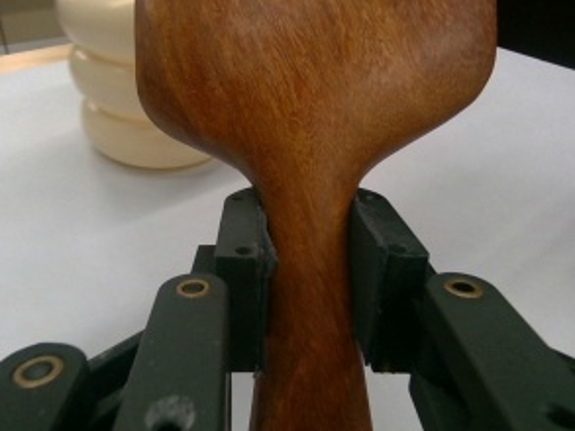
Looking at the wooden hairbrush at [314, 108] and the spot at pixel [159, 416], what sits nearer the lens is the spot at pixel [159, 416].
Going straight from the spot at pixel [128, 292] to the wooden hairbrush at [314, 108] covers 14.2cm.
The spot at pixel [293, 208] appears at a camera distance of 8.1cm.
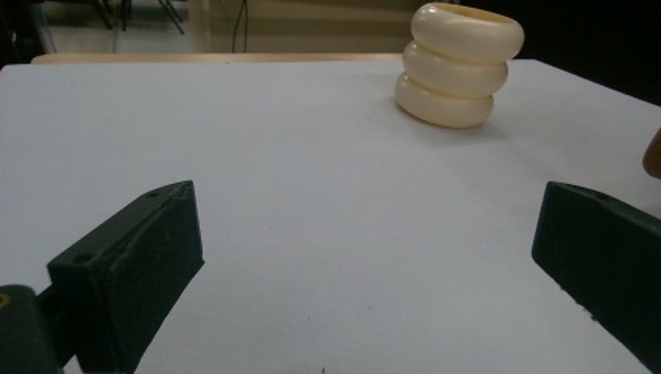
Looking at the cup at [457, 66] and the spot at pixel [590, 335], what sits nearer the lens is the spot at pixel [590, 335].
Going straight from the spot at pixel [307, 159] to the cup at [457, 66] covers 16.6cm.
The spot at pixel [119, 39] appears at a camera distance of 246.0cm.
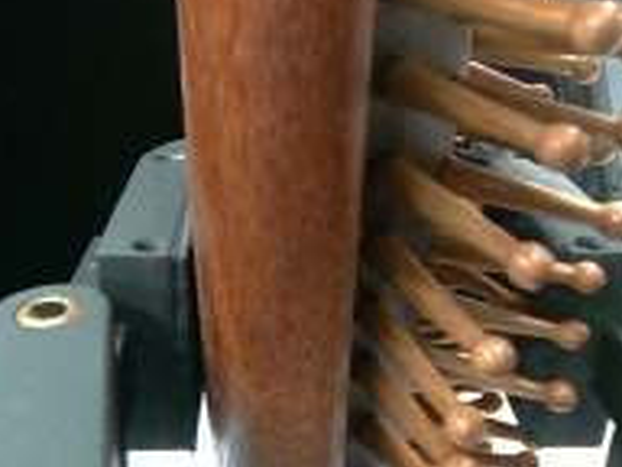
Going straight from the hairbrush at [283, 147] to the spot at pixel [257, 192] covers 0.5cm.
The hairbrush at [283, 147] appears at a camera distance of 6.2cm.
